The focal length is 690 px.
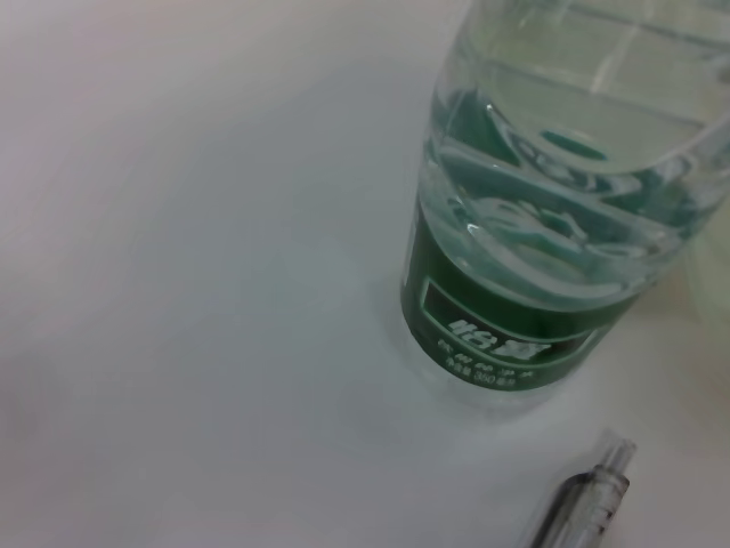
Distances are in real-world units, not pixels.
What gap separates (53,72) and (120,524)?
172 millimetres

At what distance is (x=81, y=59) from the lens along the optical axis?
271 millimetres

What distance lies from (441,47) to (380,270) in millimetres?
104

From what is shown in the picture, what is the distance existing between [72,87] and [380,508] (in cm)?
19.1

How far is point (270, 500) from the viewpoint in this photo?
19.9cm

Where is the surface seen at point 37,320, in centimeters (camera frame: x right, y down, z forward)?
(-10.6, 1.4, 22.0)

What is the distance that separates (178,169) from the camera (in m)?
0.25

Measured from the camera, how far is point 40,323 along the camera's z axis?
8.64 inches

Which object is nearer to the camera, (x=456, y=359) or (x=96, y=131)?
(x=456, y=359)

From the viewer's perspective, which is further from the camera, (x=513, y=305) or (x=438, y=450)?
(x=438, y=450)

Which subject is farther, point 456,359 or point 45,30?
point 45,30

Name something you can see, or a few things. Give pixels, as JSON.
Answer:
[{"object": "bottle", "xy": [536, 228]}]

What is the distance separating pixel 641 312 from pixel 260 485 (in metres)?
0.14

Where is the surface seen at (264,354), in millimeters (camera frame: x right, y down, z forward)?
(-34, 25, 218)

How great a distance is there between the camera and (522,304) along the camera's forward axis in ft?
0.48

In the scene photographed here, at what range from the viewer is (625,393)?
0.22 m

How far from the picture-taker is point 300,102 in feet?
0.87

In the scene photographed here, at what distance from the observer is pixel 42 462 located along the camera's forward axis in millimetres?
200
